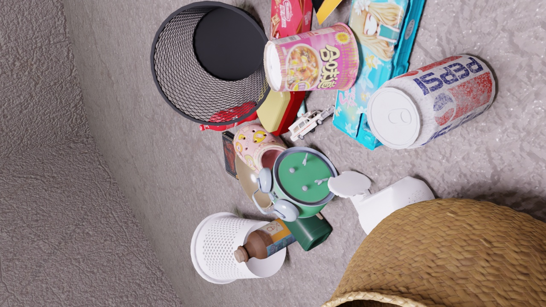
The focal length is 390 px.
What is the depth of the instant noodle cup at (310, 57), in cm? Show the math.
Opposite edges: (263, 57), (359, 57)
Actual size ~ 13.4 cm
Size in pixels = 359 - 263 = 96 px
Depth = focal length * actual size / size in pixels = 390 * 13.4 / 96 = 54.4 cm
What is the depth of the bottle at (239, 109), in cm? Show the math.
Opposite edges: (200, 130), (255, 111)
Actual size ~ 12.4 cm
Size in pixels = sqrt((255 - 200)**2 + (130 - 111)**2) = 58 px
Depth = focal length * actual size / size in pixels = 390 * 12.4 / 58 = 83.4 cm
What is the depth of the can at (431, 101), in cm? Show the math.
Opposite edges: (371, 130), (491, 70)
Actual size ~ 14.8 cm
Size in pixels = sqrt((491 - 371)**2 + (130 - 70)**2) = 134 px
Depth = focal length * actual size / size in pixels = 390 * 14.8 / 134 = 43.1 cm
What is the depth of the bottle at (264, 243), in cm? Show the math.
Opposite edges: (235, 258), (288, 229)
Actual size ~ 14.0 cm
Size in pixels = sqrt((288 - 235)**2 + (258 - 229)**2) = 60 px
Depth = focal length * actual size / size in pixels = 390 * 14.0 / 60 = 91.0 cm
